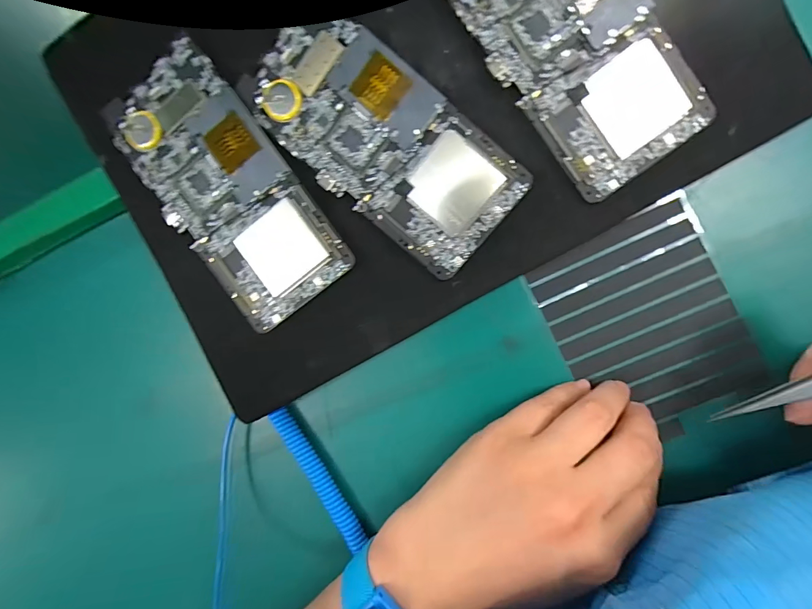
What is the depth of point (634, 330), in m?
0.215
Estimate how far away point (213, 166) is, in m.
0.219
